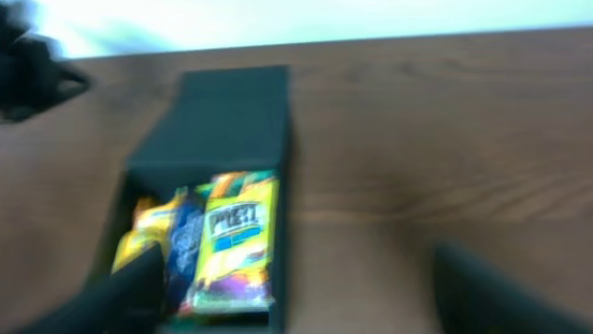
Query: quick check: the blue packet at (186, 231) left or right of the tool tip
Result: left
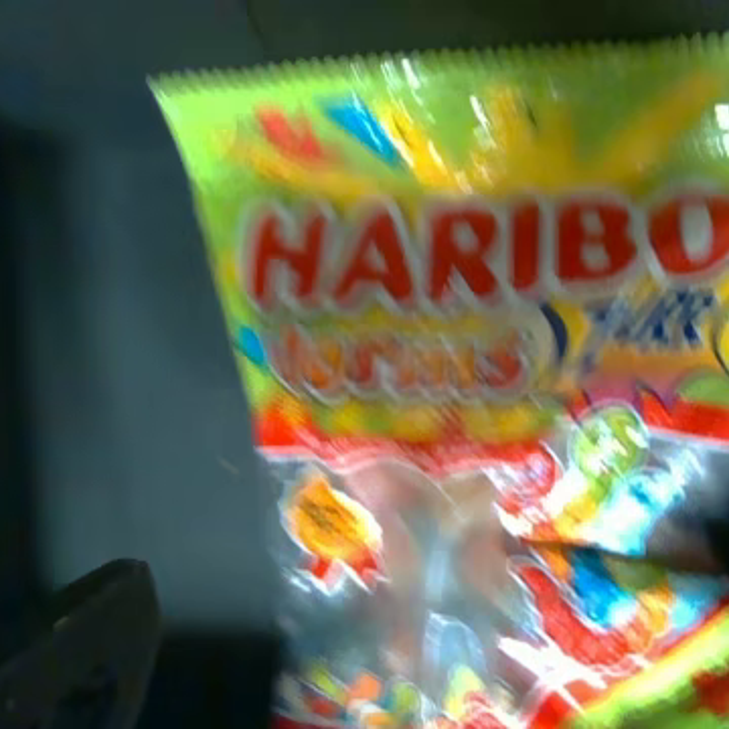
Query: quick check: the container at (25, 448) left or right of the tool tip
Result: left
